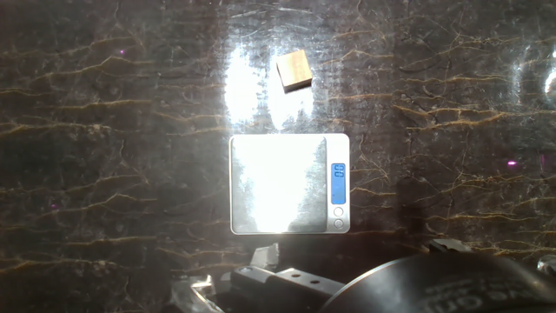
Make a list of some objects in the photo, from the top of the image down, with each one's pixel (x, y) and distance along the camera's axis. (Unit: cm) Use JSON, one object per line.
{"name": "wooden cube", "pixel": [294, 69], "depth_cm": 39.4}
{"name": "silver digital scale", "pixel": [296, 183], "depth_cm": 41.8}

